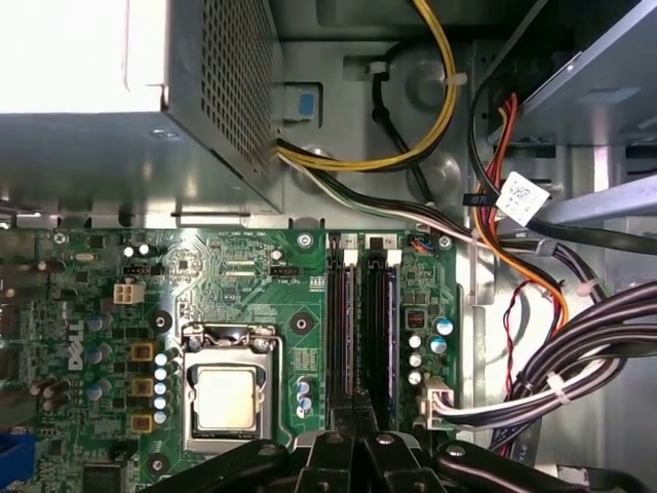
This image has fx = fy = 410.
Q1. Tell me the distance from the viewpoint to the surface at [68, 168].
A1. about 121 millimetres

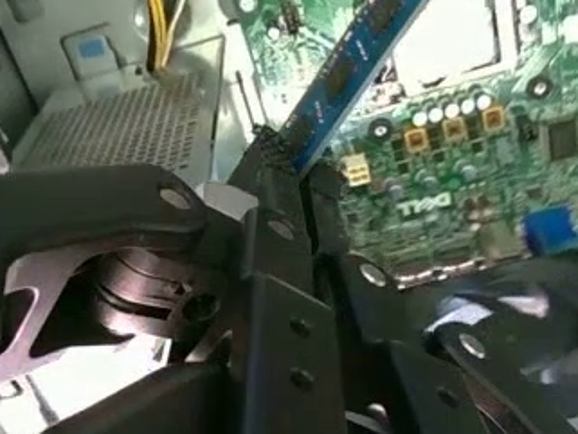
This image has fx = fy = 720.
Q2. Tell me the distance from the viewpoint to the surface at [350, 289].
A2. about 118 millimetres

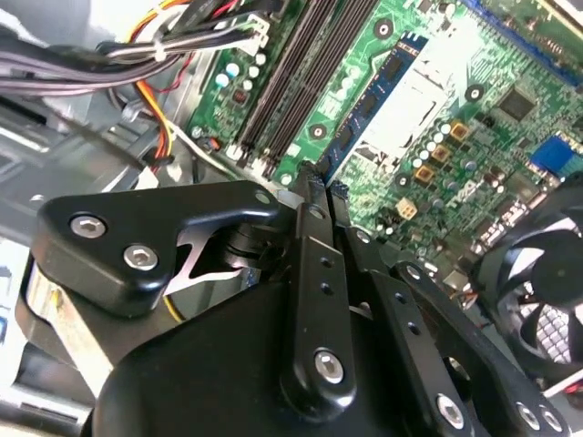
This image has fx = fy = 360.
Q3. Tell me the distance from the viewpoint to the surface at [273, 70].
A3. about 224 millimetres

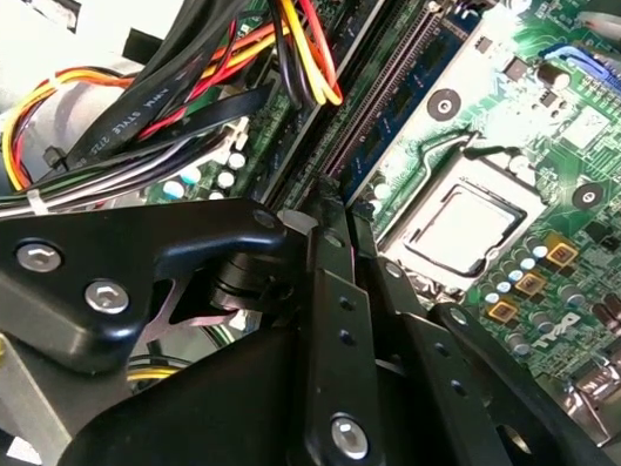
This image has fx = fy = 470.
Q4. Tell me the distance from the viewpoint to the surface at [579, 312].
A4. about 223 millimetres

